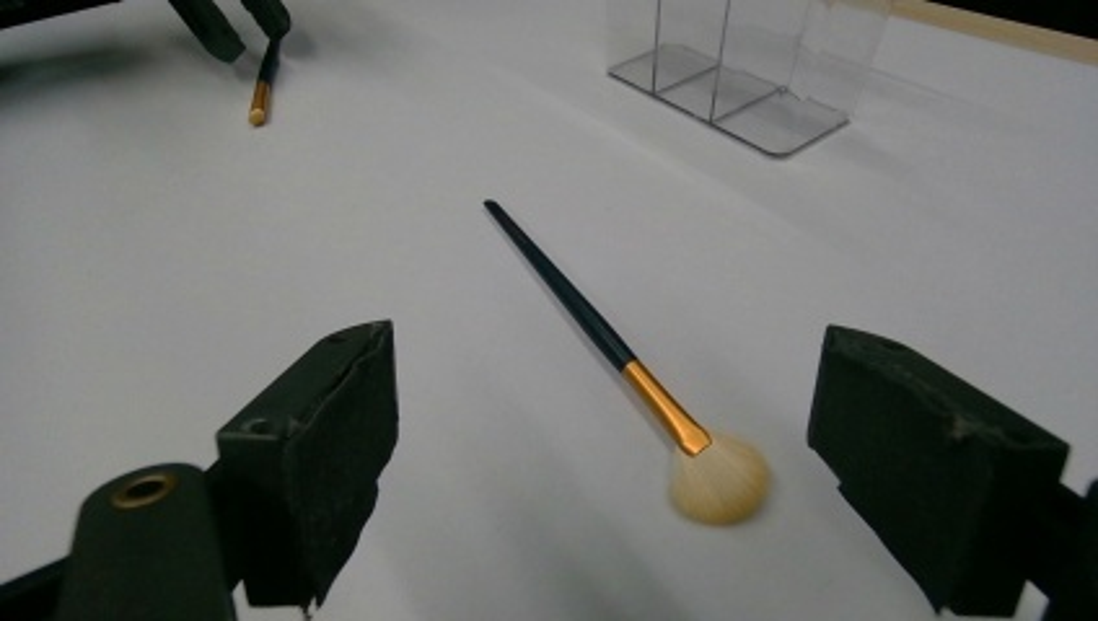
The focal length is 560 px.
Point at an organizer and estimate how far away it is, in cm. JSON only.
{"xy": [757, 63], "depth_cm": 25.2}
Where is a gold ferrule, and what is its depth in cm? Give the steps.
Position in the image: (687, 433)
Edges: (625, 368), (702, 448)
Size in pixels = sqrt((702 - 625)^2 + (448 - 368)^2) = 111 px
Real size: about 3.4 cm
Depth = focal length * real size / size in pixels = 560 * 3.4 / 111 = 17.2 cm
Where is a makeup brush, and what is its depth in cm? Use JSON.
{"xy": [718, 472], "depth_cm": 15.7}
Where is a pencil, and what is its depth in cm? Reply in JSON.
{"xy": [265, 84], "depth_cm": 34.2}
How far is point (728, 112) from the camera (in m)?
0.28
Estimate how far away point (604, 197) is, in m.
0.25
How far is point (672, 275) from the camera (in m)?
0.21
